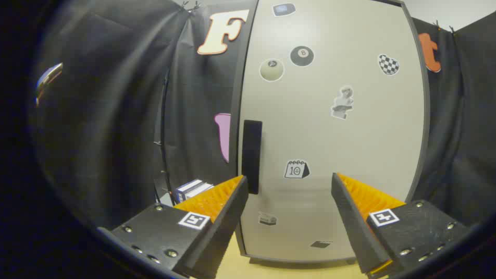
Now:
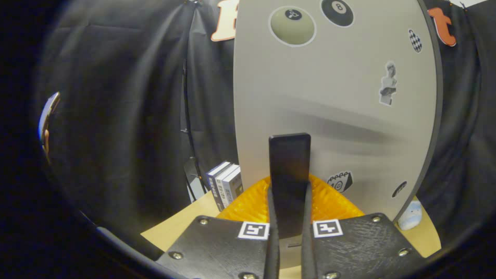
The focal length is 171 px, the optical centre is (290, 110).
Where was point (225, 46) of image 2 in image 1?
[210, 61]
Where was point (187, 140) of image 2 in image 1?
[159, 152]
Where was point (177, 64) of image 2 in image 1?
[160, 73]
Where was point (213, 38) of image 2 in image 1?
[199, 51]
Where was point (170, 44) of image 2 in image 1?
[156, 50]
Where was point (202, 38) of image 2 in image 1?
[189, 50]
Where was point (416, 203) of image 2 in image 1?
hidden
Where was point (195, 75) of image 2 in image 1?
[175, 87]
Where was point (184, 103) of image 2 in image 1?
[161, 113]
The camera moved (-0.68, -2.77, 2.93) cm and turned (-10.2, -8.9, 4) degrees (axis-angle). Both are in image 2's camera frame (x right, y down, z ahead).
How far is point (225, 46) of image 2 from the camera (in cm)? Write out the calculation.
Same point in image 1: (210, 61)
Lens distortion: too large to triangulate
Depth by eye ≈ 69.1 cm
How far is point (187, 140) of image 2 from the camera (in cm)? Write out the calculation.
Same point in image 1: (159, 152)
Lens distortion: too large to triangulate
Depth by eye ≈ 78.2 cm
